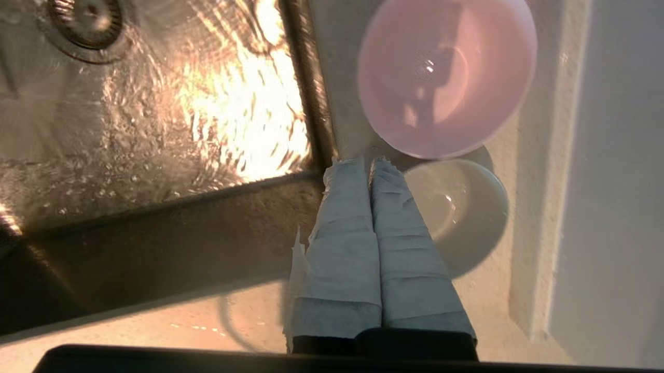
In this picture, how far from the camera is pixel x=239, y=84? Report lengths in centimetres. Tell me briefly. About 45.9 centimetres from the camera.
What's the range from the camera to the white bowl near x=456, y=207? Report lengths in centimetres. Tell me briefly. About 31.7 centimetres from the camera.
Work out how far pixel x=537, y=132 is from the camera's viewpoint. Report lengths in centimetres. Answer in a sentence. I'd say 27.9 centimetres.
